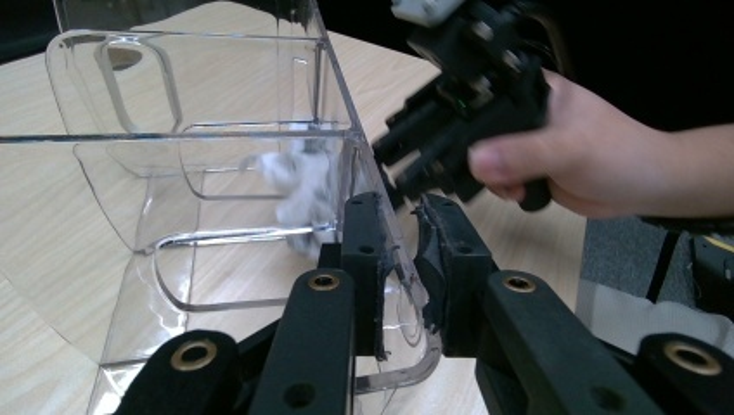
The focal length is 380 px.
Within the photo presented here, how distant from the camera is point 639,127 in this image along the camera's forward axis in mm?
200

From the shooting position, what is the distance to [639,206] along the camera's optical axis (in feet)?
0.706

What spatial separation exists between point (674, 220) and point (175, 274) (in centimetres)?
31.8

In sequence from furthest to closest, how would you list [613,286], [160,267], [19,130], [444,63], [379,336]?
[613,286] → [19,130] → [160,267] → [444,63] → [379,336]

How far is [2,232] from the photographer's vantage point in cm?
25.1

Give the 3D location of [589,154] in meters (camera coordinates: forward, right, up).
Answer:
(0.189, 0.112, 0.027)

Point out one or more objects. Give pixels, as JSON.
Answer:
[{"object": "clear wall", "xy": [298, 185]}]

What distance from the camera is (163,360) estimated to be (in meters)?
0.055

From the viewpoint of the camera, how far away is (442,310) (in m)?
0.082

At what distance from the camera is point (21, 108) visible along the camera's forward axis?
1.156 ft

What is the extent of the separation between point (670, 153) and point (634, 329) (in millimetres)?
203

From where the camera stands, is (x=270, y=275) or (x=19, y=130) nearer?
(x=270, y=275)

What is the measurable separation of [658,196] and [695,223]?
2.00 inches

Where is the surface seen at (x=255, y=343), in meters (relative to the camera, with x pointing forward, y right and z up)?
(0.067, -0.020, -0.024)

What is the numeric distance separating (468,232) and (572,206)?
184 millimetres

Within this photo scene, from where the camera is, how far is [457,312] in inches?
3.15

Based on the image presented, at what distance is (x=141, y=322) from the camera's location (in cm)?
21.8
